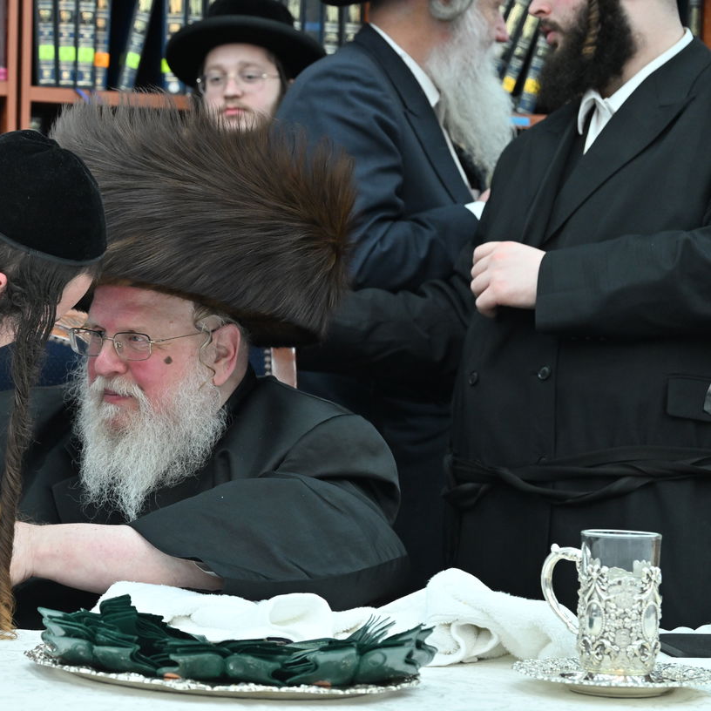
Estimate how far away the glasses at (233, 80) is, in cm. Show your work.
Edge pixels: (197, 84), (281, 76)
Actual span ~ 15.6 cm
Span in the image = sqrt((281 - 197)**2 + (84 - 76)**2) = 84 px
Focal length ~ 2030 px
Depth = focal length * actual span / span in the image = 2030 * 15.6 / 84 = 377.0 cm
